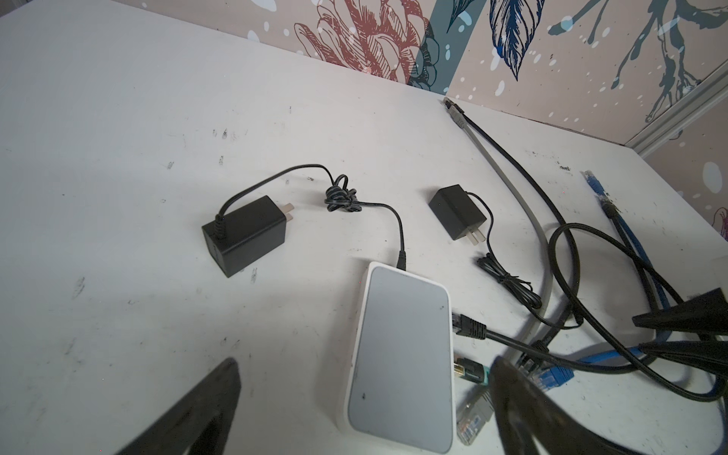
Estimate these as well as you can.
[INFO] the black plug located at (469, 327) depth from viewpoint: 8.0 in.
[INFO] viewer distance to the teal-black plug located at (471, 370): 7.3 in.
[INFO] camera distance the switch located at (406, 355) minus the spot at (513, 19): -11.1 in.
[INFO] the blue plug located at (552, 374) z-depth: 8.1 in.
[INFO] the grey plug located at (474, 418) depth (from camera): 7.0 in.
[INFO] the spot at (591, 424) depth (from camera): 8.0 in.
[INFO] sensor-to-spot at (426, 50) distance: 18.5 in.
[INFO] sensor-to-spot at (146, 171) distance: 8.4 in.
